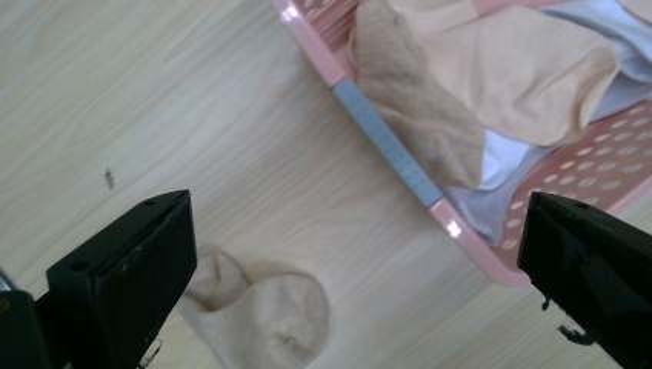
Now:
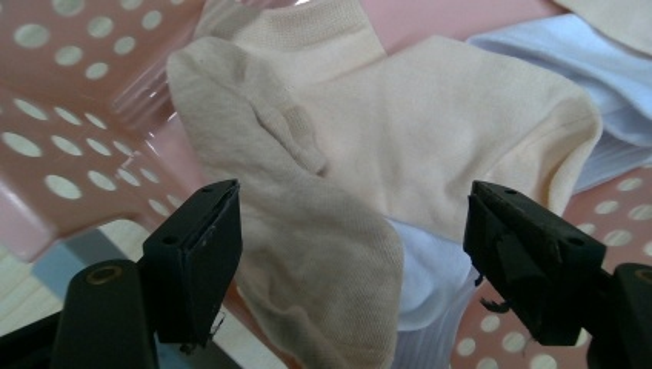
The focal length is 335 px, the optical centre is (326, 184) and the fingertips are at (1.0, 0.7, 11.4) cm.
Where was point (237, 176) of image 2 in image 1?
[385, 83]
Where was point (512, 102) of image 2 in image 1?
[562, 48]
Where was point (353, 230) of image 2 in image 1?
[455, 119]
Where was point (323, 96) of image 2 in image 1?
[437, 41]
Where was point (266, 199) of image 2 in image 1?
[403, 97]
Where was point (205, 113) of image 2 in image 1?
[378, 40]
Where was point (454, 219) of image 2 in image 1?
[515, 122]
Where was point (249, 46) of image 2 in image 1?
[396, 6]
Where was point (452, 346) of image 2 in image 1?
[508, 205]
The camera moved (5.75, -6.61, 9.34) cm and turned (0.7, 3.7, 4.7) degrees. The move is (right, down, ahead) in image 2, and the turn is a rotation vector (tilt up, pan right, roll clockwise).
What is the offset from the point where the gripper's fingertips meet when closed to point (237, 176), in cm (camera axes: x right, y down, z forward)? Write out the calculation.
Match in image 1: (385, 83)
Lens distortion: small
Without the rotation = (385, 83) rotated by (-0.7, -3.7, -4.7) degrees = (355, 85)
Shift in x = 355 - 237 = 118 px
Pixels from centre = 355 - 326 = 29 px
Depth = (focal length * move right - pixels from centre * move ahead) / shift = (335 * 5.75 - 29 * 9.34) / 118 = (1926.25 - 270.86) / 118 = 1655.39 / 118 = 14.0 cm
Right of the camera = (x - centre x) * depth / focal length = (237 - 326) * 14.0 / 335 = -3.7 cm
Down from the camera = (y - centre y) * depth / focal length = (176 - 184) * 14.0 / 335 = -0.3 cm
From the fingertips = (right, down, depth) - fingertips = (-3.7, -0.3, 14.0) - (1.0, 0.7, 11.4) = (-4.7, -1.0, 2.6) cm
If I closed now, would that point be between the fingertips? no
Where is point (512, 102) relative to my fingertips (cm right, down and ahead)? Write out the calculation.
Match in image 1: (562, 48)
Lens distortion: small
Without the rotation = (562, 48) rotated by (-0.7, -3.7, -4.7) degrees = (519, 41)
Shift in y = 41 - 102 = -61 px
Pixels from centre = 41 - 184 = -143 px
Depth = (focal length * move down - pixels from centre * move ahead) / shift = (335 * (-6.61) - (-143) * 9.34) / (-61) = (-2214.35 - (-1335.62)) / (-61) = -878.73 / (-61) = 14.4 cm
Right of the camera = (x - centre x) * depth / focal length = (512 - 326) * 14.4 / 335 = 8.0 cm
Down from the camera = (y - centre y) * depth / focal length = (102 - 184) * 14.4 / 335 = -3.5 cm
From the fingertips = (right, down, depth) - fingertips = (8.0, -3.5, 14.4) - (1.0, 0.7, 11.4) = (7.0, -4.2, 3.0) cm
If I closed now, would that point be between the fingertips? no
